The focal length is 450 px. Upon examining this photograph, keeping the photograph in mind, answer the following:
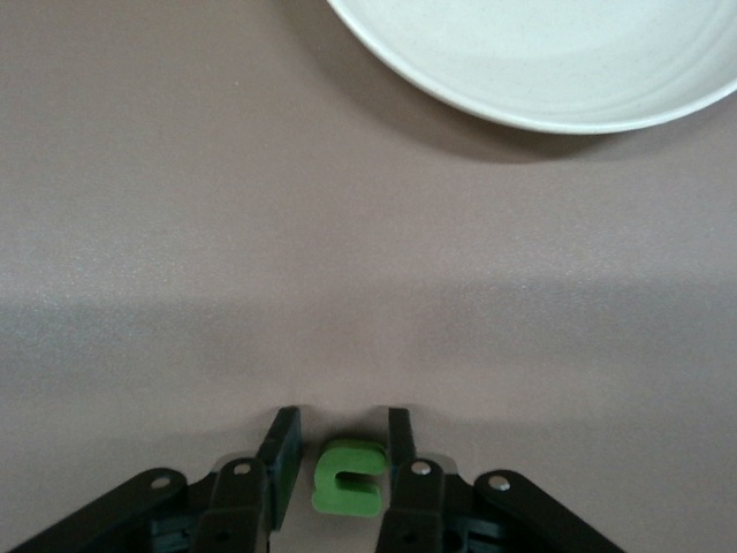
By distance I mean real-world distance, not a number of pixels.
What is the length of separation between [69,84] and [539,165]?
0.17 meters

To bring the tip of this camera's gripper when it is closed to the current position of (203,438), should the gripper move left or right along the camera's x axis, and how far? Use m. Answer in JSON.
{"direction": "left", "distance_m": 0.049}

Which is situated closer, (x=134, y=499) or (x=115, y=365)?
(x=134, y=499)

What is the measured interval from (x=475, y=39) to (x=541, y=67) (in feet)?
0.09

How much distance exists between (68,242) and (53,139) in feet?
0.12

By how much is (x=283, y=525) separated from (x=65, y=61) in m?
0.18

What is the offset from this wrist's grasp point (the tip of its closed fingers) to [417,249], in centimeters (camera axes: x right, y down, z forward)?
(2.7, -7.4, 0.0)

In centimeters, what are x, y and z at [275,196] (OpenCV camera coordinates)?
(-3.5, -3.1, 16.2)

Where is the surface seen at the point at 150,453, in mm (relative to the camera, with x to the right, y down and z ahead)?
(-78, 60, 155)

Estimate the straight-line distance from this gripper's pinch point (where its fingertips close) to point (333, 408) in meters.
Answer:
0.02

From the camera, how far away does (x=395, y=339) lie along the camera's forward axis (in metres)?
0.16

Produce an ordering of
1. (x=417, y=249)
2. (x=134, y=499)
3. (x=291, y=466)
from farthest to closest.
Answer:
(x=417, y=249)
(x=291, y=466)
(x=134, y=499)

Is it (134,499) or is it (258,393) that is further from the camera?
(258,393)

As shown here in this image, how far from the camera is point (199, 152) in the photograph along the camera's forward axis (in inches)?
6.36

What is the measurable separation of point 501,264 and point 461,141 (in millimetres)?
49

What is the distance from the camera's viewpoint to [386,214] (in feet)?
0.54

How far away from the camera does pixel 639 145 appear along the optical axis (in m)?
0.17

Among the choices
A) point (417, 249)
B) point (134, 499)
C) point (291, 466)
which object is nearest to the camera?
point (134, 499)

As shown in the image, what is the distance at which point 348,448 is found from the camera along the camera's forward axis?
151mm

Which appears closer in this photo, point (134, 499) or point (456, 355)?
point (134, 499)

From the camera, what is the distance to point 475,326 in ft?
0.54

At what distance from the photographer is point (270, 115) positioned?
0.16 metres

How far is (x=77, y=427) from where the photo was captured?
15.4 centimetres

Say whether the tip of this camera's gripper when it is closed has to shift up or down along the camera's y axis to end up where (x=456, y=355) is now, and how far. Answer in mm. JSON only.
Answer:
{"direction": "up", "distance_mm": 35}

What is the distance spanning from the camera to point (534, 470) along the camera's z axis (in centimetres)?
16.3

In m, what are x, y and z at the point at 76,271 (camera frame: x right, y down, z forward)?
(-0.105, -0.004, 0.157)
